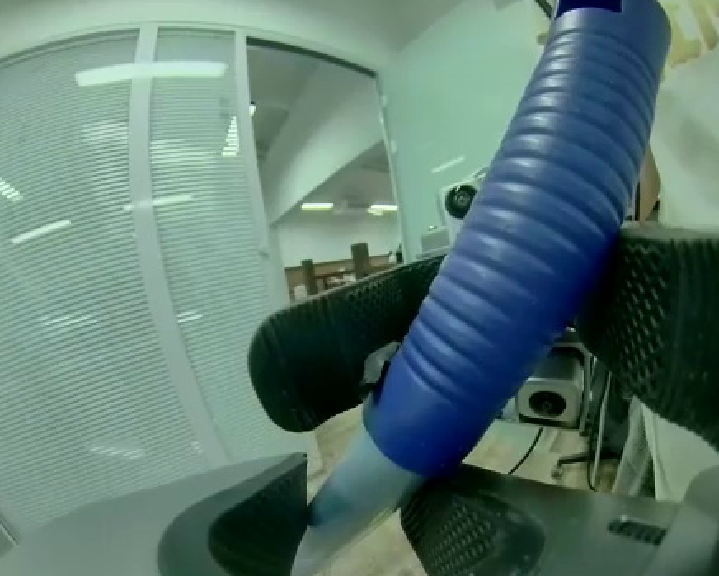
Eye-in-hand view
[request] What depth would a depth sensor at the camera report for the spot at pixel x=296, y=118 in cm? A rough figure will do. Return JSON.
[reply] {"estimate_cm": 345}
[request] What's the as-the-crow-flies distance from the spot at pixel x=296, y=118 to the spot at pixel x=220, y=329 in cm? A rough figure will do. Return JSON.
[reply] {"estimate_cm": 373}
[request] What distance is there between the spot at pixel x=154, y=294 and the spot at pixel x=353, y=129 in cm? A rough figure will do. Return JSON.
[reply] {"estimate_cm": 261}
